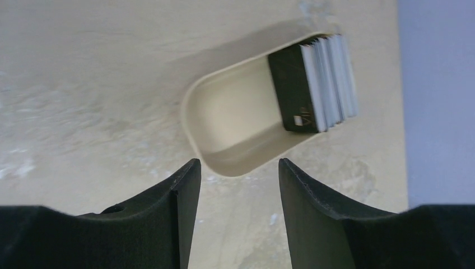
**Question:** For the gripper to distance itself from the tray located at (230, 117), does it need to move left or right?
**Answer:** right

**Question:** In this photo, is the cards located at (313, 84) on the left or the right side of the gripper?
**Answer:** right

